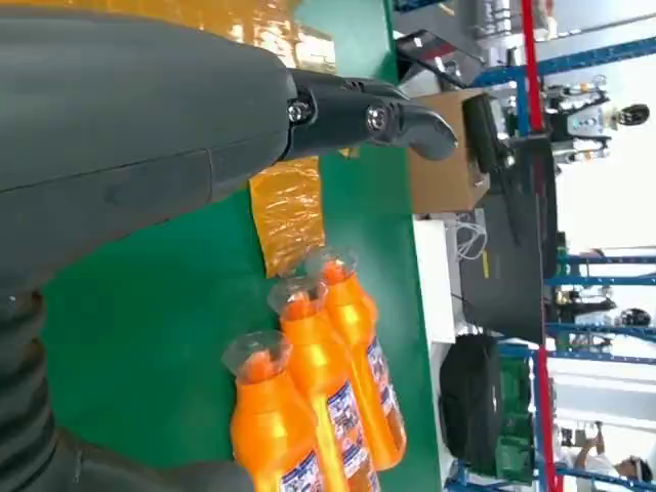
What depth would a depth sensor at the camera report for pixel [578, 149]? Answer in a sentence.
The distance between the camera and pixel [578, 149] comes out to 3932 millimetres.

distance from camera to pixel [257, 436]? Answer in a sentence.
The photo places pixel [257, 436] at a depth of 367 millimetres.

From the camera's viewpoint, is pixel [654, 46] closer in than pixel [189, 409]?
No

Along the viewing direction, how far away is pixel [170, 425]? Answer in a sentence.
The photo places pixel [170, 425] at a depth of 347 millimetres.

